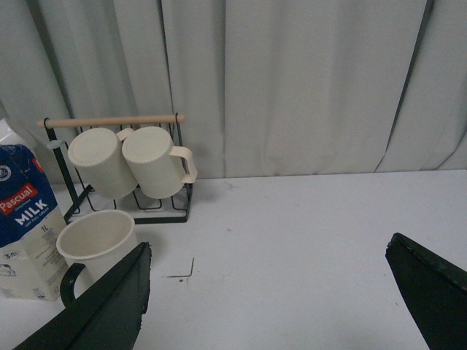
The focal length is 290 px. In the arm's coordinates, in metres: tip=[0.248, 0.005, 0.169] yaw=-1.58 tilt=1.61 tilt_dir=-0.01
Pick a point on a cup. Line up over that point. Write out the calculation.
Cup: at (95, 244)
Spot straight below the gripper: below the picture
Gap right in the picture ≈ -0.212 m
Gap up in the picture ≈ 0.243 m
Picture right, in the arm's axes = (cos(yaw), sin(yaw)) = (cos(-1.58), sin(-1.58)) = (-0.009, -1.000)
Picture up, in the arm's axes = (-sin(yaw), cos(yaw)) = (1.000, -0.009)
Move = gap right × picture right + gap up × picture up = -0.212 × (-0.009, -1.000) + 0.243 × (1.000, -0.009) = (0.245, 0.210) m
New position = tip + move = (0.248, 0.005) + (0.245, 0.210) = (0.493, 0.215) m
Distance to move = √(0.245² + 0.210²) = 0.323 m
Lined up before moving (within 0.02 m)? 0.323 ≥ 0.02, so no
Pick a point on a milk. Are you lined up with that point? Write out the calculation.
Milk: at (25, 219)
Spot straight below the gripper: below the picture
Gap right in the picture ≈ -0.253 m
Gap up in the picture ≈ 0.194 m
Picture right, in the arm's axes = (cos(yaw), sin(yaw)) = (cos(-1.58), sin(-1.58)) = (-0.009, -1.000)
Picture up, in the arm's axes = (-sin(yaw), cos(yaw)) = (1.000, -0.009)
Move = gap right × picture right + gap up × picture up = -0.253 × (-0.009, -1.000) + 0.194 × (1.000, -0.009) = (0.196, 0.251) m
New position = tip + move = (0.248, 0.005) + (0.196, 0.251) = (0.444, 0.256) m
Distance to move = √(0.196² + 0.251²) = 0.318 m
Lined up (within 0.02 m)? 0.318 ≥ 0.02, so no
